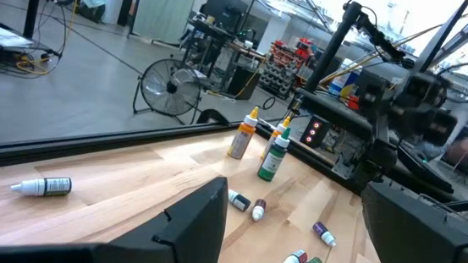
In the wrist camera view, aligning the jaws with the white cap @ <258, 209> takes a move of 3.5 centimetres to the left and 19.2 centimetres down.
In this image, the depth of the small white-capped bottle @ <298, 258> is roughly 36.7 centimetres.
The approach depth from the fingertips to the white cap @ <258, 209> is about 27.9 centimetres.
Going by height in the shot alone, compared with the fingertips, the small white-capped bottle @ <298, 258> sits lower.
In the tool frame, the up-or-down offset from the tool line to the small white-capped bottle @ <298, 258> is 21.5 centimetres down.
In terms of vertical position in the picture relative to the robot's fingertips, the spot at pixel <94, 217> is further down.
